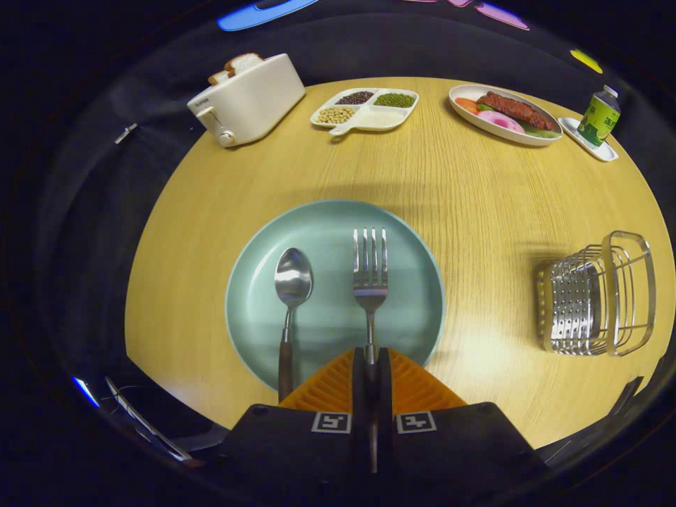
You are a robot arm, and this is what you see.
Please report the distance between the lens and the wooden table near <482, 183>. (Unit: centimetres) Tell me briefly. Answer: Looks like 21.7 cm.
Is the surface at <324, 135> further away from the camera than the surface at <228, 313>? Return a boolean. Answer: true
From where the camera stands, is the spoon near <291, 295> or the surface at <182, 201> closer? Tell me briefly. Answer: The spoon near <291, 295> is the nearer one.
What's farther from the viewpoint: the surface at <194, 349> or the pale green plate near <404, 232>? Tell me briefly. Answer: It would be the surface at <194, 349>.
